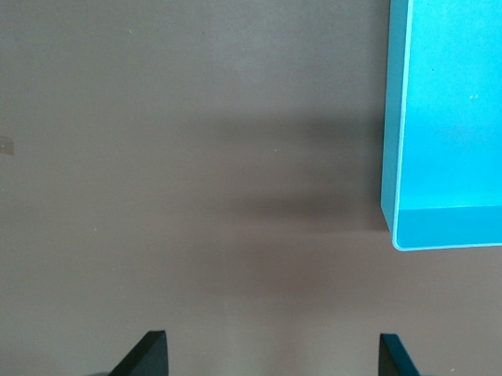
Lining my fingers up with the blue box at pixel (489,149) takes a sideways move of 26.7 centimetres right.
Along where the gripper points, the separation between its tips and the blue box at pixel (489,149) is 32.8 centimetres.
In the gripper's frame, the blue box at pixel (489,149) sits relative to its pointing line, up or down, at 10.6 centimetres up.
